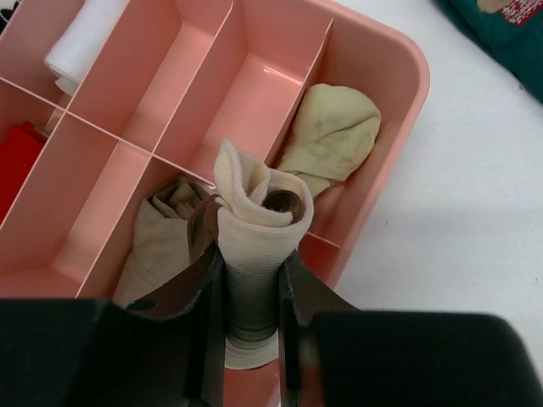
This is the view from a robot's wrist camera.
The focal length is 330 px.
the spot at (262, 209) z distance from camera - 11 centimeters
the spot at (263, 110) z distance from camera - 26 centimeters
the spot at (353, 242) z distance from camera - 17 centimeters
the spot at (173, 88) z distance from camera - 26 centimeters
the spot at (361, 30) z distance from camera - 18 centimeters
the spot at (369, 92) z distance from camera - 22 centimeters
